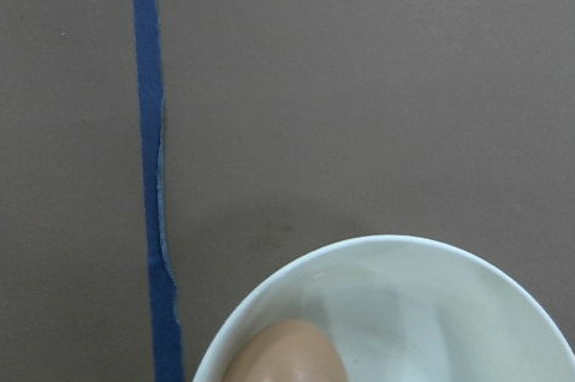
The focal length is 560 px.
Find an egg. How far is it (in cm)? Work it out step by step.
Pixel: (290, 358)
Endpoints: (235, 356), (339, 356)
Span in pixels = 339 - 235 = 104 px
Real span ≈ 3.5 cm
Depth = focal length × real span / span in pixels = 560 × 3.5 / 104 = 18.8 cm
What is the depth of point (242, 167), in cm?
22.1
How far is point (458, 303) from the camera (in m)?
0.198
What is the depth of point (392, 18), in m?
0.246
